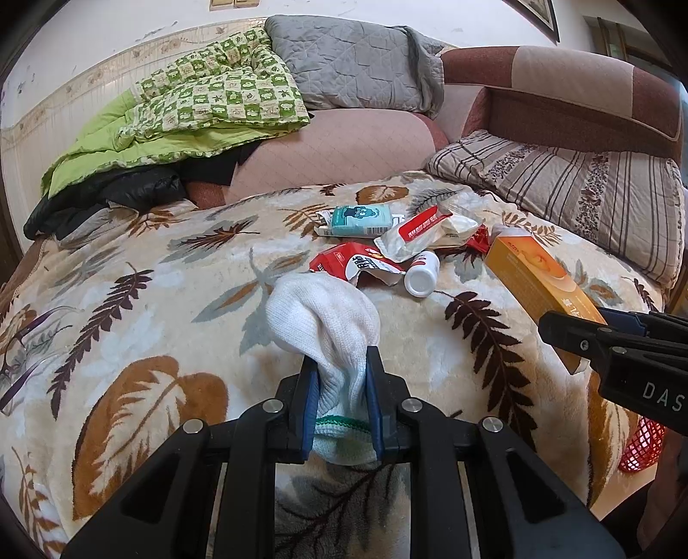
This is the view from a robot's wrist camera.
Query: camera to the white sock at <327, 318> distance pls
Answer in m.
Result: 0.101 meters.
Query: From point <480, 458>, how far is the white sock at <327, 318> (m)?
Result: 0.073 meters.
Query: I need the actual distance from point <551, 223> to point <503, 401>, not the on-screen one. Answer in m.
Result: 0.491 meters.
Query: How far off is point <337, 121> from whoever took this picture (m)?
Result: 0.612 meters.
